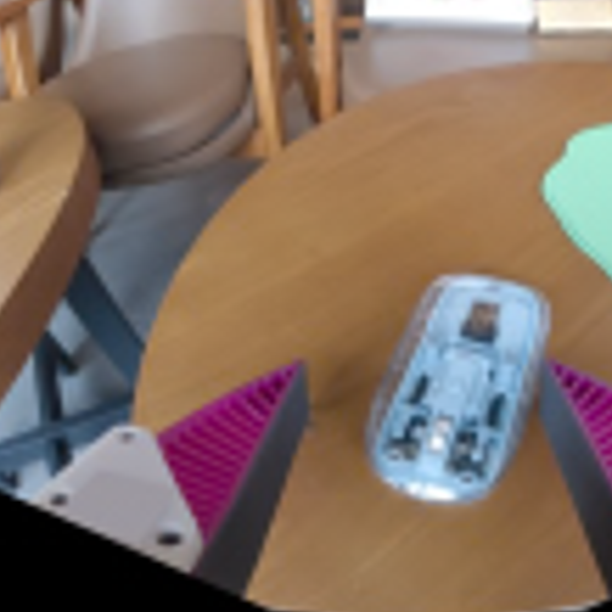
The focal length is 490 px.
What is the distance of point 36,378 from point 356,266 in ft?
2.526

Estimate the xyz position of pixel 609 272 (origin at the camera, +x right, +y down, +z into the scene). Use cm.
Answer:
(15.8, -1.2, 22.5)

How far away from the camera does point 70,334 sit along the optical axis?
1.014m

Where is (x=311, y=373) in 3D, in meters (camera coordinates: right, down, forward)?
(0.002, 0.032, 0.231)

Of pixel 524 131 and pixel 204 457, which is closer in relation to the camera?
pixel 204 457

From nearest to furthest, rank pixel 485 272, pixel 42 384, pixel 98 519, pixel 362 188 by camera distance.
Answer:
pixel 98 519
pixel 485 272
pixel 362 188
pixel 42 384

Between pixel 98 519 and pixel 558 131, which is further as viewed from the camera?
pixel 558 131

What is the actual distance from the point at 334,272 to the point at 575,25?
0.725m

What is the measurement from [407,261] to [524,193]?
92 millimetres

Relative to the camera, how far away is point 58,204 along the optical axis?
1.166 ft

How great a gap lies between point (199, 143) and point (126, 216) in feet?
2.303

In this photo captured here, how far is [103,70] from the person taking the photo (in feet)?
2.745

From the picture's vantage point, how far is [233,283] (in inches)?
10.87

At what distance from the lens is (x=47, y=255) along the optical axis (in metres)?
0.337

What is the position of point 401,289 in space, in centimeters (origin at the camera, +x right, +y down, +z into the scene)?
(4.9, -0.8, 25.1)

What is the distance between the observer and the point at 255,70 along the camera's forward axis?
0.713 m

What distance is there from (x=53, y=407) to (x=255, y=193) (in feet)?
2.238

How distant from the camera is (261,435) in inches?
4.95

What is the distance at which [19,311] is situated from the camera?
309mm

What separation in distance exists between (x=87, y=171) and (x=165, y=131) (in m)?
0.260

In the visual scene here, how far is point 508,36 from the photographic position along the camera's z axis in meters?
0.655

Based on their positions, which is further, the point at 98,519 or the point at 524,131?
the point at 524,131

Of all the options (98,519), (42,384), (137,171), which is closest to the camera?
(98,519)
